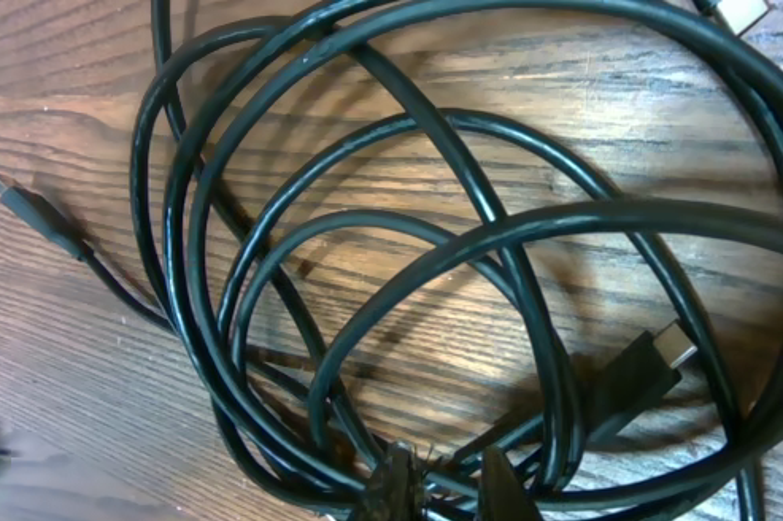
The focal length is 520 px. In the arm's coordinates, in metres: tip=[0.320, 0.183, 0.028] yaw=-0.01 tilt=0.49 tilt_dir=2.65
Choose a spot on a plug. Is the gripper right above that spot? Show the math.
Plug: pixel (35, 212)
Where the gripper would land: (529, 395)
Offset right in the picture ≈ -0.200 m
Offset up in the picture ≈ 0.039 m
Picture right, in the arm's axes = (cos(yaw), sin(yaw)) = (cos(-0.01), sin(-0.01)) = (1.000, -0.010)
Picture up, in the arm's axes = (-sin(yaw), cos(yaw)) = (0.010, 1.000)
Move = offset right * picture right + offset up * picture up = -0.200 * (1.000, -0.010) + 0.039 * (0.010, 1.000) = (-0.200, 0.041) m
Target = tip + move = (0.320, 0.183) + (-0.200, 0.041) = (0.120, 0.224) m
Distance to move = sqrt((-0.200)^2 + 0.041^2) = 0.204 m
Lined up (within 0.02 m)? 0.204 >= 0.02, so no
